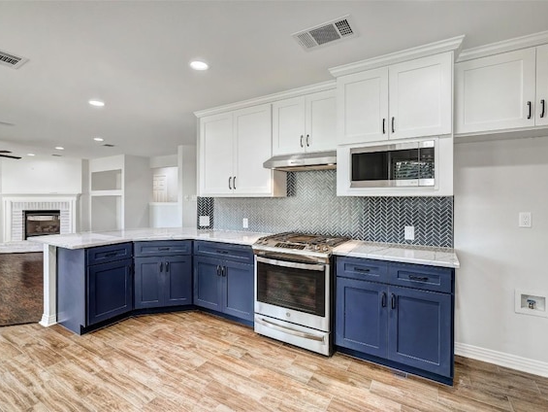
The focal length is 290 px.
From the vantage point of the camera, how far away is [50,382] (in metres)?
2.12

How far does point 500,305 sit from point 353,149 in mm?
1789

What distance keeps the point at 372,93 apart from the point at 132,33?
1.90m

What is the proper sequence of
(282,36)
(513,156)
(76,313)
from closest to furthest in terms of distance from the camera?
(282,36)
(513,156)
(76,313)

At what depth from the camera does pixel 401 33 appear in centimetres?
205

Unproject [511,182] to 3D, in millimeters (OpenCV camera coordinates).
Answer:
(1946, -195, 2441)

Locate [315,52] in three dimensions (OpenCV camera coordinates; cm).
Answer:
(32, -120, 230)

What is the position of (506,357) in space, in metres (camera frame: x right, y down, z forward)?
(1.91, 1.24, 2.44)

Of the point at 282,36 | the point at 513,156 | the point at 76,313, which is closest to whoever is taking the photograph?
the point at 282,36

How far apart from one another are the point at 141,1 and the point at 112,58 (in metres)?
0.87

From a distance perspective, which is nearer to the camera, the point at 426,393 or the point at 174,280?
the point at 426,393

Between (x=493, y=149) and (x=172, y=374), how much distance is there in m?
3.20

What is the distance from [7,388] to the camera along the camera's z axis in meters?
2.04

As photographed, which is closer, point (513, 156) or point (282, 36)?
point (282, 36)

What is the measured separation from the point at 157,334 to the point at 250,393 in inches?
51.7

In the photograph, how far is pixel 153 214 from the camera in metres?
8.05

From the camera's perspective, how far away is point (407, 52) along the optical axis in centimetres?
230

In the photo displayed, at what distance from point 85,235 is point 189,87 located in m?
2.13

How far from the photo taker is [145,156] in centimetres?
782

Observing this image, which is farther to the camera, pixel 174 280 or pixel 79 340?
pixel 174 280

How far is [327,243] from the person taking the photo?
2764 mm

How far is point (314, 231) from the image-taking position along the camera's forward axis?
3.35m

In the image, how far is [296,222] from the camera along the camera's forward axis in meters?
3.47
